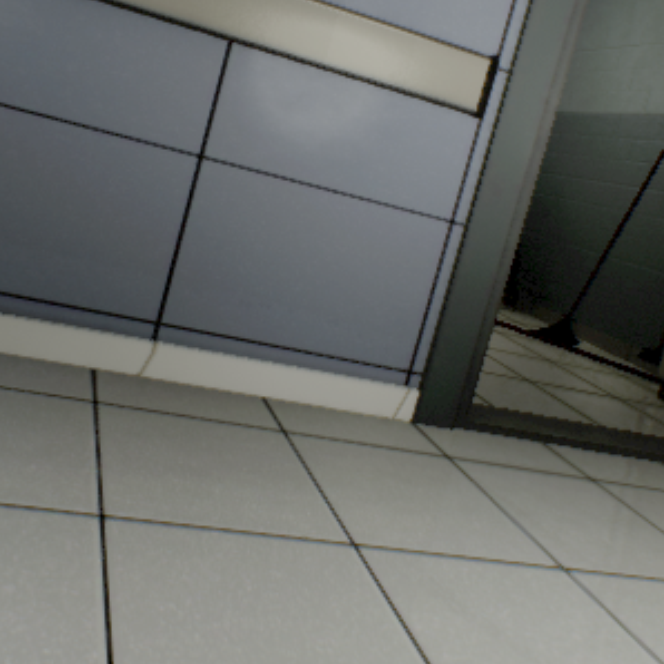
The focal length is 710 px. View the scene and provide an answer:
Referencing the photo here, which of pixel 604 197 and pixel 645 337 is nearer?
pixel 645 337

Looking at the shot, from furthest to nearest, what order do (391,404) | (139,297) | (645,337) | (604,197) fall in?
(604,197), (645,337), (391,404), (139,297)

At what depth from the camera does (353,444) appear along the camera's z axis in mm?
2036

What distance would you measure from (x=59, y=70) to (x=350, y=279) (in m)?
1.03

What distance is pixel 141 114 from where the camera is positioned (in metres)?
1.82

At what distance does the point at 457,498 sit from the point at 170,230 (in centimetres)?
101

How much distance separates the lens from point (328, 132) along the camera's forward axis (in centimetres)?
201

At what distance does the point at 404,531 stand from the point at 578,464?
1.03 metres

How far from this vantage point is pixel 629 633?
1.55 metres

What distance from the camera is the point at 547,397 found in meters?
3.25

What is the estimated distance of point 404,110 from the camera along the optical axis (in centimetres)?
207

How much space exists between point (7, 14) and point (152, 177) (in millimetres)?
561

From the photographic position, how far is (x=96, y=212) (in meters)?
1.86

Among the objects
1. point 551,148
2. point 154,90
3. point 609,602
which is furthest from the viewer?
point 551,148

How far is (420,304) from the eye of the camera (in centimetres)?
229

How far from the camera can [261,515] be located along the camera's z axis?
151 cm

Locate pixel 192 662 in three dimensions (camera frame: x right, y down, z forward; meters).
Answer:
(-0.20, 0.44, 1.07)

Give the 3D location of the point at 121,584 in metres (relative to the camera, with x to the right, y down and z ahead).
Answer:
(-0.33, 0.38, 1.17)

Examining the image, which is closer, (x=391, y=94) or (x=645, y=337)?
(x=391, y=94)

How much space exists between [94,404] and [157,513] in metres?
0.47

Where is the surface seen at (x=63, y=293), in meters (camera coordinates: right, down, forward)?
(-0.74, -0.11, 1.90)

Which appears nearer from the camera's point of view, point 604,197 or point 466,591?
point 466,591

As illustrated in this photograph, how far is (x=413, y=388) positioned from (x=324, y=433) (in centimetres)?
43
